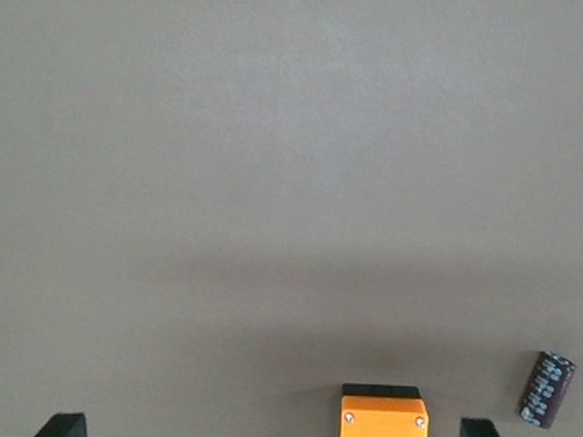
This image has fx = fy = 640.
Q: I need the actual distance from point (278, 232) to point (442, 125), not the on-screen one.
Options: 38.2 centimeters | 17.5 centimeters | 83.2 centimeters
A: 17.5 centimeters
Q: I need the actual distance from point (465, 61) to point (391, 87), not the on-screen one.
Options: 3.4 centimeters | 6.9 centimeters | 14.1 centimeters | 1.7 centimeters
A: 6.9 centimeters
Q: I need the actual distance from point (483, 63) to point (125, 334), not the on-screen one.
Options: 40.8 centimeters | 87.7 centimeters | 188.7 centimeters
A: 40.8 centimeters
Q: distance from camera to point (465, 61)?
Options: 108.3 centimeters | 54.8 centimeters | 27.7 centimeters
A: 54.8 centimeters
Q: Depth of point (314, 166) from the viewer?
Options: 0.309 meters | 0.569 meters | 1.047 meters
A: 0.569 meters
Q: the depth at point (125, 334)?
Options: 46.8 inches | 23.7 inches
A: 23.7 inches
